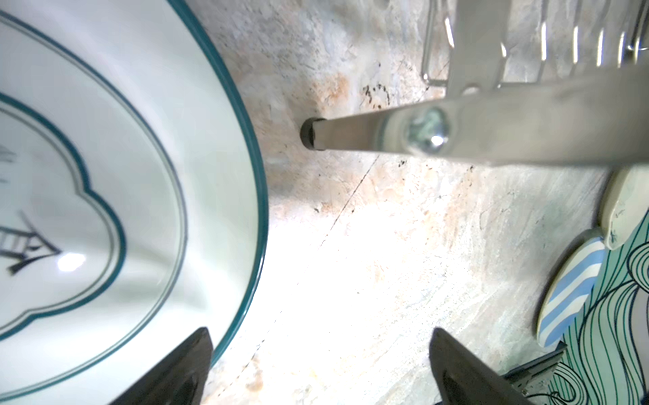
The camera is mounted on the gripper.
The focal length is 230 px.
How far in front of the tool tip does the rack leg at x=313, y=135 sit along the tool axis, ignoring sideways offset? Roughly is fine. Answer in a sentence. It's 6 centimetres.
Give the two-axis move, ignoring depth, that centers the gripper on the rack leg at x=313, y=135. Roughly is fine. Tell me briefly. 0 centimetres left and 7 centimetres up, then it's aligned.
